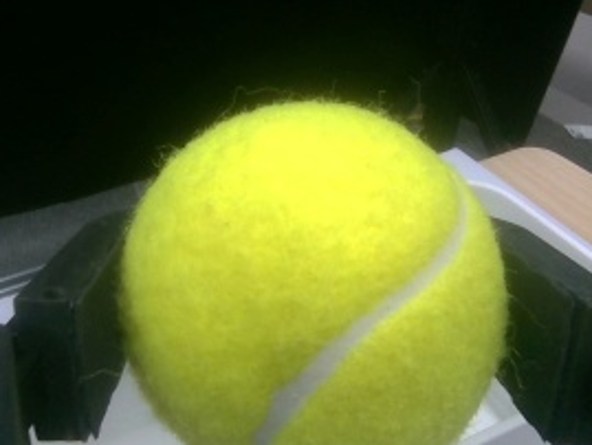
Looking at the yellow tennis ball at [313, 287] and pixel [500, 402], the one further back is pixel [500, 402].
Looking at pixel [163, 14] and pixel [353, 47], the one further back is pixel [353, 47].
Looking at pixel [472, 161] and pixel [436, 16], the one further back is pixel [436, 16].
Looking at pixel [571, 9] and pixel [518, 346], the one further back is pixel [571, 9].
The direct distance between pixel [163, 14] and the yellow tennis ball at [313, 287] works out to 1.02 m.
